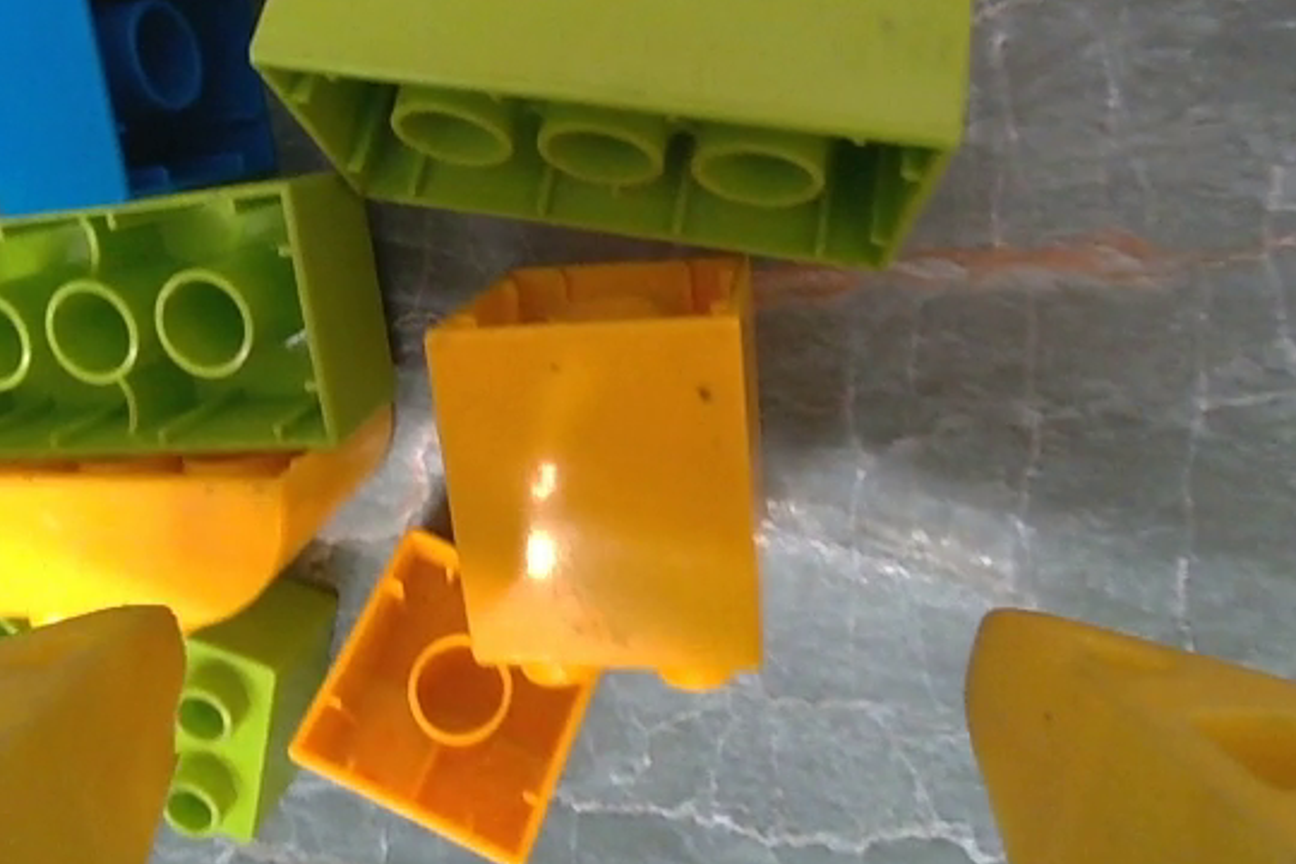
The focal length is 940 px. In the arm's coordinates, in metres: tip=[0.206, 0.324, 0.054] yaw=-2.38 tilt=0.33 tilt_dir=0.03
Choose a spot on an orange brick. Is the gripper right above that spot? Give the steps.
Orange brick: at (603, 466)
Going straight down, the gripper lands at: (592, 624)
Gap right in the image ≈ 0.001 m
Gap up in the image ≈ 0.018 m
Image right, in the arm's axes = (cos(yaw), sin(yaw)) = (cos(-2.38), sin(-2.38)) = (-0.724, -0.690)
Image up, in the arm's axes = (-sin(yaw), cos(yaw)) = (0.690, -0.724)
Move = gap right × image right + gap up × image up = 0.001 × (-0.724, -0.690) + 0.018 × (0.690, -0.724) = (0.012, -0.014) m
Target = tip + move = (0.206, 0.324) + (0.012, -0.014) = (0.218, 0.310) m
Length of the move = √(0.012² + (-0.014)²) = 0.018 m
Lined up (within 0.02 m)? 0.018 < 0.02, so yes
